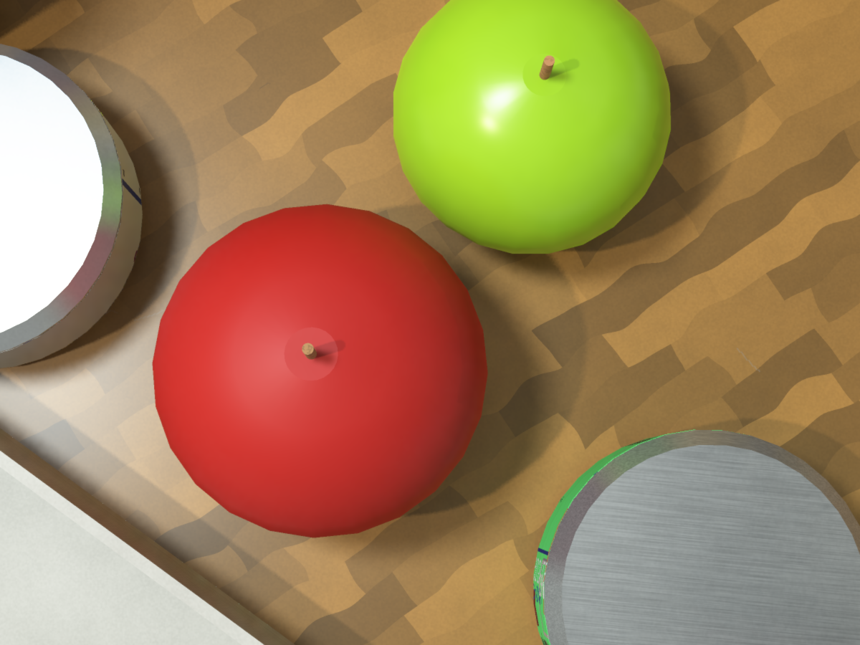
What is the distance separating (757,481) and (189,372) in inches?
5.68

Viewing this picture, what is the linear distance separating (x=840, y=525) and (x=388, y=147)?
0.160 meters

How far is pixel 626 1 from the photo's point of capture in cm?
37.9

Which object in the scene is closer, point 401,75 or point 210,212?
point 401,75

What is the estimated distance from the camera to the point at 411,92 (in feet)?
1.054

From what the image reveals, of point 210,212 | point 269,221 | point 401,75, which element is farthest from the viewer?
point 210,212

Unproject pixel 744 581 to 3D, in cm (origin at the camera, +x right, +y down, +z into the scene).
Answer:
(7.9, 6.5, 32.3)

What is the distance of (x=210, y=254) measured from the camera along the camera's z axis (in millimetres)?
308

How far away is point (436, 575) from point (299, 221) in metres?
0.112

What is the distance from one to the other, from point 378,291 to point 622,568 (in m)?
0.096

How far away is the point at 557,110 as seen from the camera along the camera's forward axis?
0.305m

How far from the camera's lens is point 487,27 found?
0.311 metres

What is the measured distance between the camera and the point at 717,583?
0.323m

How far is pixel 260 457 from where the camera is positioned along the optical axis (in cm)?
29.0

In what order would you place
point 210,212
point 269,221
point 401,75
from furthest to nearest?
point 210,212 > point 401,75 > point 269,221

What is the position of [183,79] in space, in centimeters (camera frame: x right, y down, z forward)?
(-7.1, -7.0, 37.3)

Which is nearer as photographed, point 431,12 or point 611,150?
point 611,150

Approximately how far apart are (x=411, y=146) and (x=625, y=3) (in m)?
0.097

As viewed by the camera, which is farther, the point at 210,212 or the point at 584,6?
the point at 210,212

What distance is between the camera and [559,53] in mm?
307

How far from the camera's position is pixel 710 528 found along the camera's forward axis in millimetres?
324

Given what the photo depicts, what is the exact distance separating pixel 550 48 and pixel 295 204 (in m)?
0.096

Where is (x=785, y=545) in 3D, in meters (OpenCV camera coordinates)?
(0.089, 0.056, 0.324)
